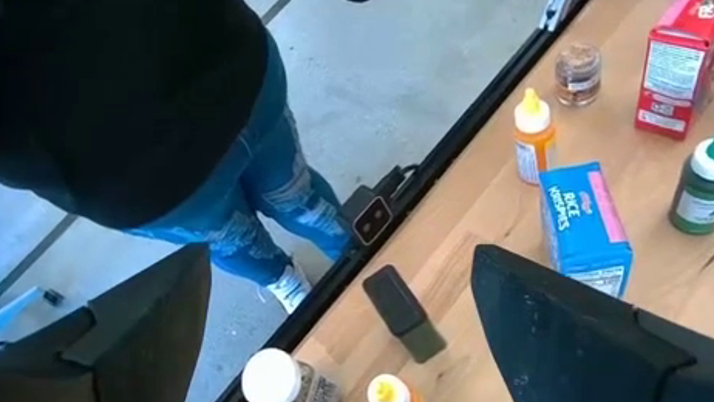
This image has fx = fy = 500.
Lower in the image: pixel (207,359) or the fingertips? pixel (207,359)
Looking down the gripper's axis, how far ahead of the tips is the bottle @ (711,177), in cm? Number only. 23.3
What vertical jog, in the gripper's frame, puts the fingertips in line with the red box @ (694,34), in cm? 2.8 up
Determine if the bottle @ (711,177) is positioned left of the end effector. no
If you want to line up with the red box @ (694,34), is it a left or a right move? right
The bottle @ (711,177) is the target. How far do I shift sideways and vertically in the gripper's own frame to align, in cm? 27.9 right; 6.4 down
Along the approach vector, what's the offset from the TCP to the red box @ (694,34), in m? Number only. 0.292
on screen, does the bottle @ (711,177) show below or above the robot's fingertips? above
